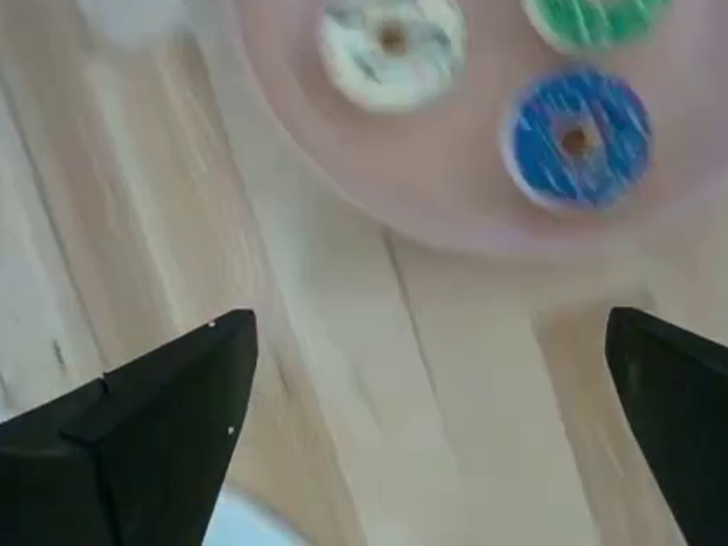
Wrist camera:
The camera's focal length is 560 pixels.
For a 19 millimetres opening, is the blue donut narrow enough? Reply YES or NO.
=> NO
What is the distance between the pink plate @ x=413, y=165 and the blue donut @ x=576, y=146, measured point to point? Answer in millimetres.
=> 53 millimetres
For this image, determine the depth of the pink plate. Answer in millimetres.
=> 189 millimetres
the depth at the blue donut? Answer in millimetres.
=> 179 millimetres
